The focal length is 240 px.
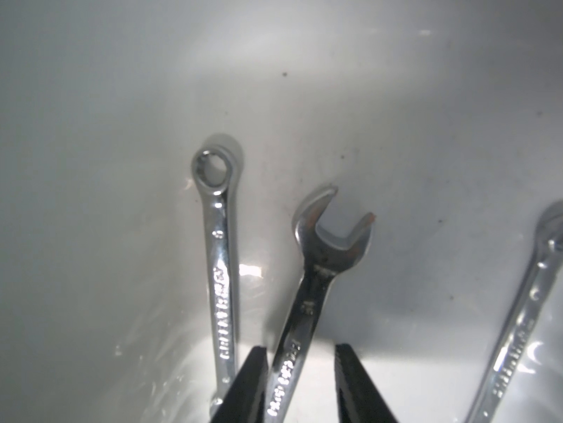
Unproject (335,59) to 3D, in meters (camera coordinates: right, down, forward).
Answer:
(0.016, -0.040, 0.068)

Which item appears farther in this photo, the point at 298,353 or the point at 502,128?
the point at 298,353

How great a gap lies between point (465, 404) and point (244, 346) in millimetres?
102

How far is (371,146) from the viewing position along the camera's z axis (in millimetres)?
75

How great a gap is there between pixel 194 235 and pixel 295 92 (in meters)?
0.059

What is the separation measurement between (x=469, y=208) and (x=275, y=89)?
0.073 metres

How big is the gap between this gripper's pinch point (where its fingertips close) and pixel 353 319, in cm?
2.6

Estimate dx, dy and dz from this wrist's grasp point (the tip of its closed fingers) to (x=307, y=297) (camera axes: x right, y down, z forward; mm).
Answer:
(4, -23, -5)

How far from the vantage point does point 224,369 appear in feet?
0.351

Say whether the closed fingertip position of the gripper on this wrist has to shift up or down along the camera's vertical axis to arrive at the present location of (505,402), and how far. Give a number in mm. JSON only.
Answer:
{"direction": "down", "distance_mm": 26}

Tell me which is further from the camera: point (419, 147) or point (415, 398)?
point (415, 398)

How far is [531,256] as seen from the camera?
0.079 meters

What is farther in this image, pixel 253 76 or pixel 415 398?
pixel 415 398

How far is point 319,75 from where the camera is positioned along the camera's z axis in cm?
7.0

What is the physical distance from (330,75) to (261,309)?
8.3 centimetres

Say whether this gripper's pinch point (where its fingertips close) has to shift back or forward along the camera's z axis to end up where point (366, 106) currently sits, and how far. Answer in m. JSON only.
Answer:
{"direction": "back", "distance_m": 0.022}

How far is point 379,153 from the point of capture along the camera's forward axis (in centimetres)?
7.5

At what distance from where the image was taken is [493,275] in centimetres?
8.3

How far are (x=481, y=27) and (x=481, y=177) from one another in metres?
0.040

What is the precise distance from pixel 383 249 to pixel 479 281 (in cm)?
3.8

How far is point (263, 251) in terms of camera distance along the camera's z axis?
9.0cm

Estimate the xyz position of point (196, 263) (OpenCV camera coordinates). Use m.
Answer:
(-0.033, 0.019, 0.096)

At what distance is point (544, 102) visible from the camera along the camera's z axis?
0.066 metres

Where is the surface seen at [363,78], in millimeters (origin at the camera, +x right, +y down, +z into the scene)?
(24, -36, 69)

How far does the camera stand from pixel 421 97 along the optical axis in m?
0.069
